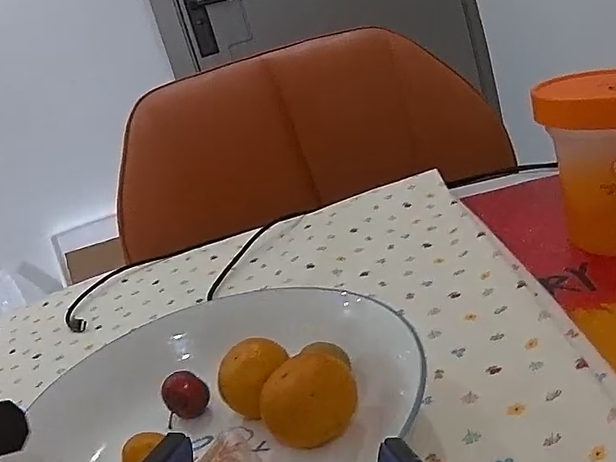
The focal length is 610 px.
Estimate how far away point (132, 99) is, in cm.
166.1
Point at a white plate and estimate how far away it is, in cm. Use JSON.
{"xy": [108, 398], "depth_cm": 33.0}
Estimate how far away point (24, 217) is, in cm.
178.8
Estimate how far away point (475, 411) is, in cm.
26.6
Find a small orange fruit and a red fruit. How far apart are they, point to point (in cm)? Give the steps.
Small orange fruit: pixel (244, 369), depth ≈ 29.1 cm
Red fruit: pixel (185, 395), depth ≈ 31.0 cm
Offset across the image ≈ 3.6 cm
Depth offset = 31.0 − 29.1 = 1.9 cm
Distance = √(offset across the image² + depth offset²) = √(3.6² + 1.9²) = 4.1 cm
